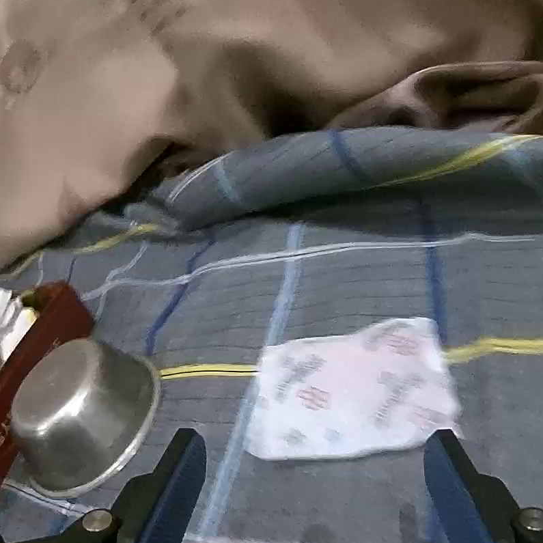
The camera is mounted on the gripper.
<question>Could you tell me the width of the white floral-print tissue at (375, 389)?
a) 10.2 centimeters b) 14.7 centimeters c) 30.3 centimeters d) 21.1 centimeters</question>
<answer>a) 10.2 centimeters</answer>
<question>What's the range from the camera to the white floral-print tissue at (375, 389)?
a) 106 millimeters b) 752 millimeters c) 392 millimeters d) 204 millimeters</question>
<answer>d) 204 millimeters</answer>
